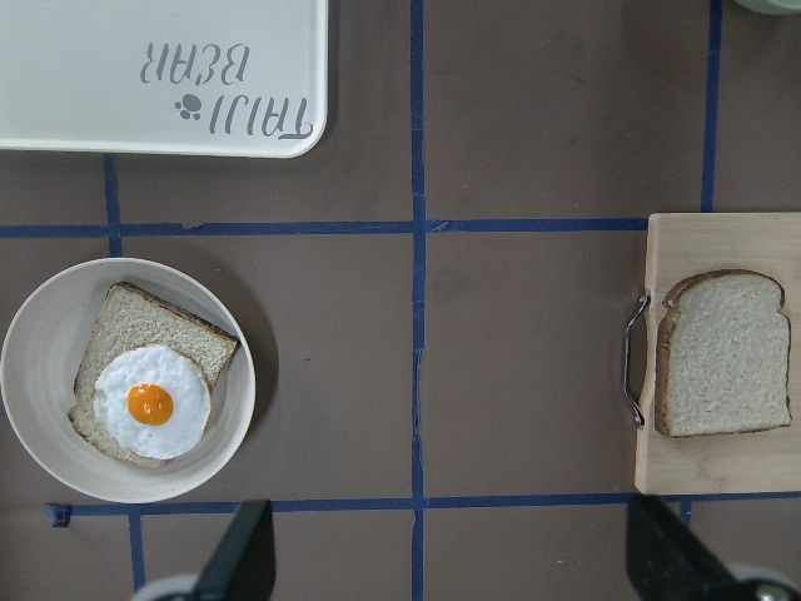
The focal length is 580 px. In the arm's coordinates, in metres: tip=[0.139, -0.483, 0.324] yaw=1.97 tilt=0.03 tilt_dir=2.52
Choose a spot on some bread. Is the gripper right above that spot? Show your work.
Bread: at (724, 332)
Spot straight below the gripper: (409, 339)
Offset right in the image ≈ 0.252 m
Offset up in the image ≈ 0.005 m
Image right, in the arm's axes = (cos(yaw), sin(yaw)) = (cos(1.97), sin(1.97)) = (-0.389, 0.921)
Image up, in the arm's axes = (-sin(yaw), cos(yaw)) = (-0.921, -0.389)
Move = offset right × image right + offset up × image up = 0.252 × (-0.389, 0.921) + 0.005 × (-0.921, -0.389) = (-0.103, 0.230) m
Target = tip + move = (0.139, -0.483) + (-0.103, 0.230) = (0.036, -0.253) m
Distance to move = √((-0.103)² + 0.230²) = 0.252 m
Lined up (within 0.02 m)? 0.252 ≥ 0.02, so no
